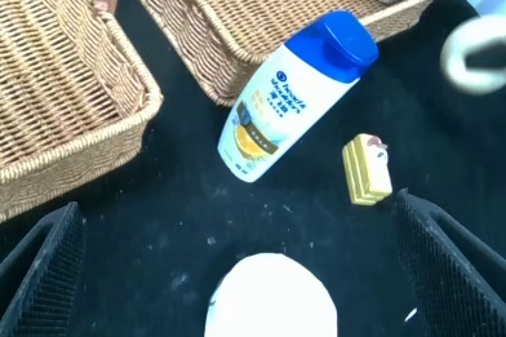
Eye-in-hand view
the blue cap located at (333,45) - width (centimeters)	4.6
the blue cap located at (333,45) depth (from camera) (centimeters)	25.8
